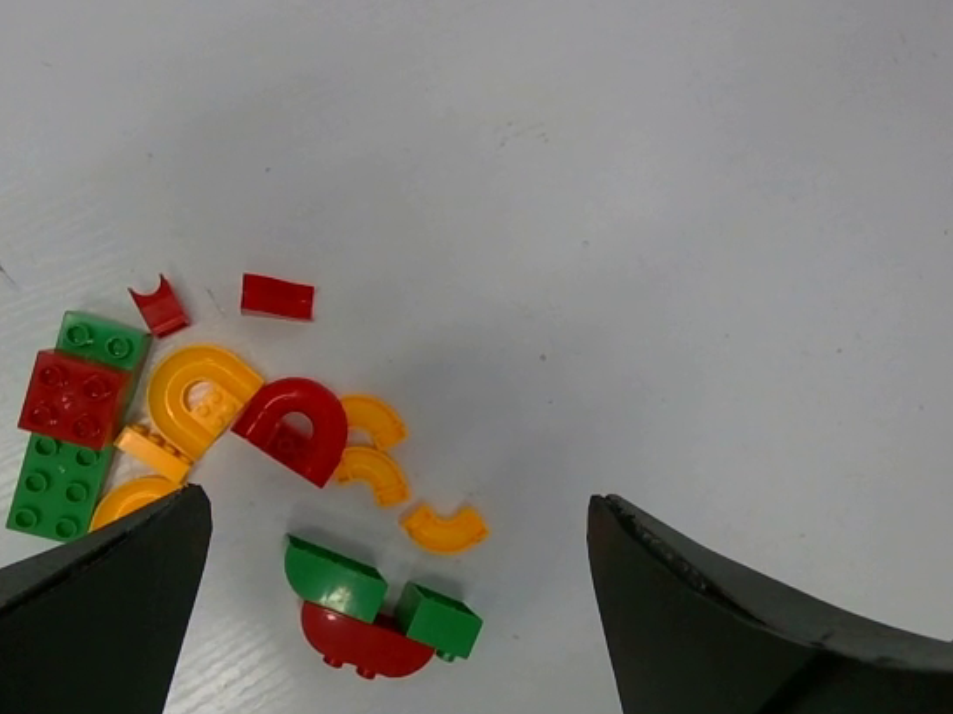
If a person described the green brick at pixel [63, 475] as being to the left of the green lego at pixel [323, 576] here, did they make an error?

No

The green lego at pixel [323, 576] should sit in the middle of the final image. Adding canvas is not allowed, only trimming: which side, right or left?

Right

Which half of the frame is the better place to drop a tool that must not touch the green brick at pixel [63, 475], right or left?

Right

